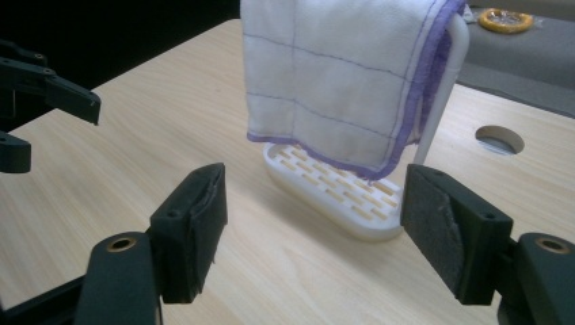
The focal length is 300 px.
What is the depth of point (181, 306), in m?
0.247
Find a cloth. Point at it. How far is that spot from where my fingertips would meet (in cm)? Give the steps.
Where the fingertips would meet: pixel (310, 179), depth ~ 11.2 cm
Cloth: pixel (346, 57), depth ~ 17.9 cm
Ahead = object depth - fingertip depth = 17.9 - 11.2 = 6.7 cm
Right of the fingertips ~ 2.7 cm
Down from the fingertips ~ -7.0 cm
Straight-line distance = sqrt(ahead**2 + right**2 + down**2) = sqrt(6.7**2 + 2.7**2 + (-7.0)**2) = 10.1 cm
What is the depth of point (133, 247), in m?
0.063
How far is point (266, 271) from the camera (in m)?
0.260
